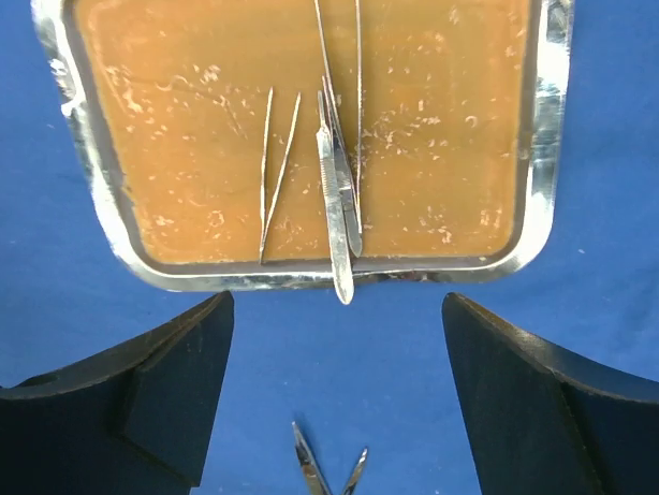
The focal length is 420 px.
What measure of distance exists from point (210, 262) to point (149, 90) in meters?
0.105

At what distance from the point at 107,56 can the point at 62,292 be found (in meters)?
0.170

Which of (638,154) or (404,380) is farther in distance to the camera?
(404,380)

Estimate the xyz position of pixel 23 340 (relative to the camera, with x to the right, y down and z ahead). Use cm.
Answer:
(-23.6, 7.2, 32.8)

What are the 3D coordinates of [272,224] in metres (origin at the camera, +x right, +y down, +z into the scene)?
(-0.034, -0.014, 0.256)

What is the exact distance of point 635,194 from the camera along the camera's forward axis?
8.58 inches

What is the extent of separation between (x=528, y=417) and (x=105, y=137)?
252 mm

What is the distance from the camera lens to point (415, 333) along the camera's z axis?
27.3cm

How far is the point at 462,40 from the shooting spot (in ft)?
0.660

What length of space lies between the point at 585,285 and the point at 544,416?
7.92 inches

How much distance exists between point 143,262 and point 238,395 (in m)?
0.122

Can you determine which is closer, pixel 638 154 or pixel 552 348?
pixel 552 348

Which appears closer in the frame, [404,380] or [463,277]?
[463,277]

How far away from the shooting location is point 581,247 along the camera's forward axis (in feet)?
0.764

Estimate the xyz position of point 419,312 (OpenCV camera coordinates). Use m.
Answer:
(0.057, 0.042, 0.266)

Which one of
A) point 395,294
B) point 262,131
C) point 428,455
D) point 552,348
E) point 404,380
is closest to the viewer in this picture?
point 552,348

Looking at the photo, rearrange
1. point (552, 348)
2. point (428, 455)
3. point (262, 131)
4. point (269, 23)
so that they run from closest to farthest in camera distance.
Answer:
point (552, 348), point (269, 23), point (262, 131), point (428, 455)

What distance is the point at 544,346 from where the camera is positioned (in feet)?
0.306

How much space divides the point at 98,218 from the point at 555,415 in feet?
0.920

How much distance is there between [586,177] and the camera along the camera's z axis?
219 millimetres

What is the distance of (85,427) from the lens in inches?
2.51

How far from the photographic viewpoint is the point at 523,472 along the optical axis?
8.3cm

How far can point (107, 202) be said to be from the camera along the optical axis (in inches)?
10.12
